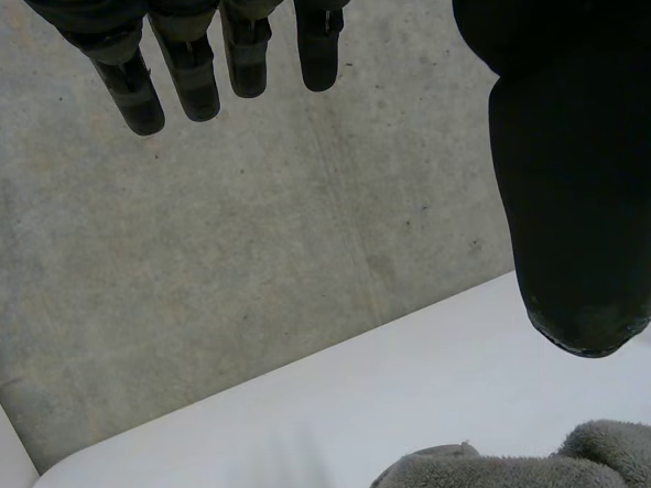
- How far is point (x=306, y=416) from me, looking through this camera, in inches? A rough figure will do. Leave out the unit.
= 21
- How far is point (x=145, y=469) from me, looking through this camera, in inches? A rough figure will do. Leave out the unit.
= 21
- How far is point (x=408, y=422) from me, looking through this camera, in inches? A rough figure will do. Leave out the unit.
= 18
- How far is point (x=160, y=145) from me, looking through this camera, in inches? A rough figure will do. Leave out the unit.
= 25
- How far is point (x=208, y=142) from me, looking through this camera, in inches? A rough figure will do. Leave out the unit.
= 25
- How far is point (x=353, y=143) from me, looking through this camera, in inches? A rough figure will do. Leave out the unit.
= 28
